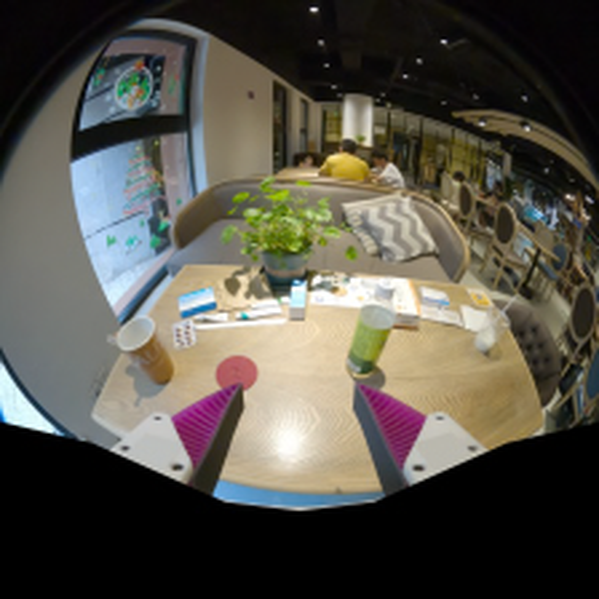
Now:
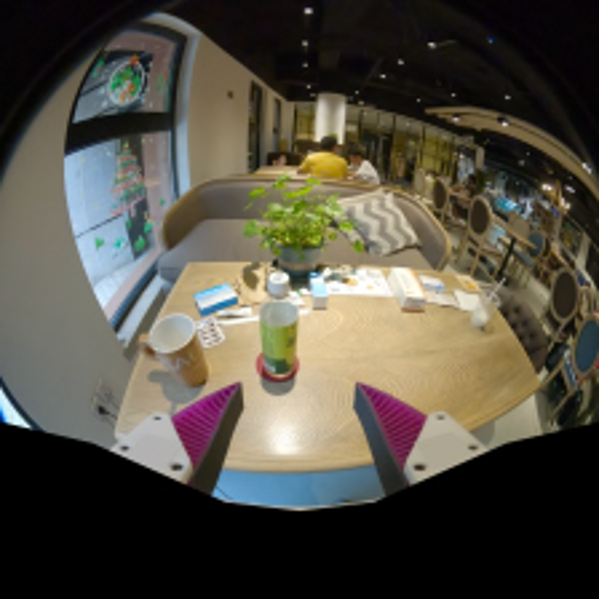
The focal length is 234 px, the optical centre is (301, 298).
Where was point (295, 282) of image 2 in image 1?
[277, 289]
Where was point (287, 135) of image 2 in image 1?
[316, 135]
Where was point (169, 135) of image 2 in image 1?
[185, 136]
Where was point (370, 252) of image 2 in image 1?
[383, 259]
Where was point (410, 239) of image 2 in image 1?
[427, 246]
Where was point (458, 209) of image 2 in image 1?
[485, 217]
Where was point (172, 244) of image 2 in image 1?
[183, 244]
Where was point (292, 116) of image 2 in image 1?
[321, 117]
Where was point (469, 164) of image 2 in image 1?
[496, 170]
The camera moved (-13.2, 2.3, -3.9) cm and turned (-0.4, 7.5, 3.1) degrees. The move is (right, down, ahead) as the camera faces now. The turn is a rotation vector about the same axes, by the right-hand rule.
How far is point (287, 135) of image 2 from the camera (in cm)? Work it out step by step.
Same point in image 1: (316, 135)
Lens distortion: too large to triangulate
Estimated depth ≈ 494.5 cm
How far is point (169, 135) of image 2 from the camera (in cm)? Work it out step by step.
Same point in image 1: (185, 136)
Lens distortion: too large to triangulate
Estimated depth ≈ 120.7 cm
